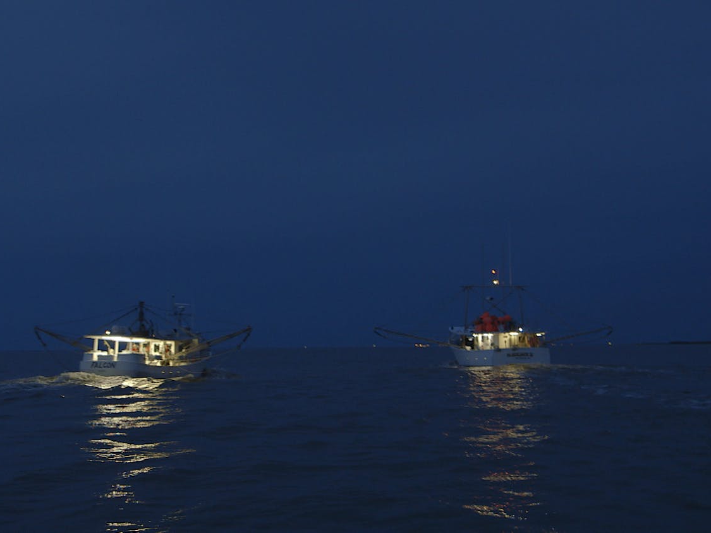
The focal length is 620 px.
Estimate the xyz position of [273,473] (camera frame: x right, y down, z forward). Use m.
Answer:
(-2.41, 6.05, 18.10)

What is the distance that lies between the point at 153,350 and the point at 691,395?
48370 millimetres

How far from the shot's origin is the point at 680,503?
14845 millimetres

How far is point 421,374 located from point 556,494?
203ft

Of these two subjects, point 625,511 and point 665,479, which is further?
point 665,479

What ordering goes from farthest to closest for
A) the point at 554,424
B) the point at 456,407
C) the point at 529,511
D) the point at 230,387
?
the point at 230,387 > the point at 456,407 > the point at 554,424 > the point at 529,511

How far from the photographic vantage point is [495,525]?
1314 centimetres

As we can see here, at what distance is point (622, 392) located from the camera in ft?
149

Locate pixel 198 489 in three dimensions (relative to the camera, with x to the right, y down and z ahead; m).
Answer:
(-4.10, 5.82, 16.06)

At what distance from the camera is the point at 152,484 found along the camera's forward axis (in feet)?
54.8

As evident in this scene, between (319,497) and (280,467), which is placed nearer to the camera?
(319,497)

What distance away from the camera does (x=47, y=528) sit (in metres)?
12.8

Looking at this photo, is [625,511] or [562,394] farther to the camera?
[562,394]

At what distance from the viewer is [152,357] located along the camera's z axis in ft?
206

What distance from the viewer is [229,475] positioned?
17.8 meters

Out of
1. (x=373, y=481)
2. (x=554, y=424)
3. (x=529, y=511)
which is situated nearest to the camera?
(x=529, y=511)

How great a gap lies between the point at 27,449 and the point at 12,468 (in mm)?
3755

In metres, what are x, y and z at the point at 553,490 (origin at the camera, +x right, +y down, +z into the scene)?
(5.02, 5.69, 15.95)

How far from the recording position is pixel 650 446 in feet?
73.2

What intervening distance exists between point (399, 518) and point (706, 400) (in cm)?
3348

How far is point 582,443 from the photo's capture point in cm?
2308

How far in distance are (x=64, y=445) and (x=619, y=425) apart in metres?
23.0

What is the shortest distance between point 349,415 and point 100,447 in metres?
13.9
